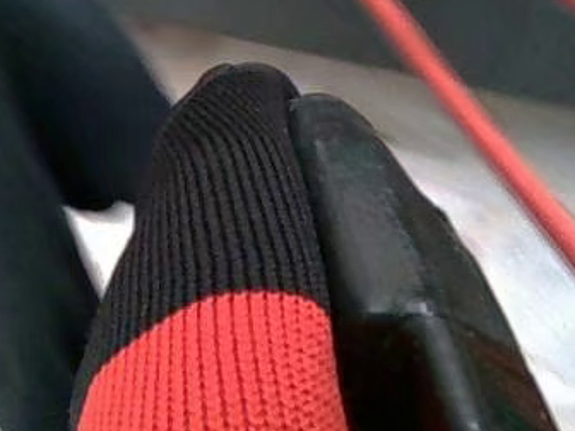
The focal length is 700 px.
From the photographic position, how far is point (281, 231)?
64 millimetres

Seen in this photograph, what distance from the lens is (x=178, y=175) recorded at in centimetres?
6.8

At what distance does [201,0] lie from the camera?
907 millimetres

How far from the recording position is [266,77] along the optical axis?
8.5 centimetres

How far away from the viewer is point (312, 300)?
0.06 meters

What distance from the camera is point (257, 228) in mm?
63
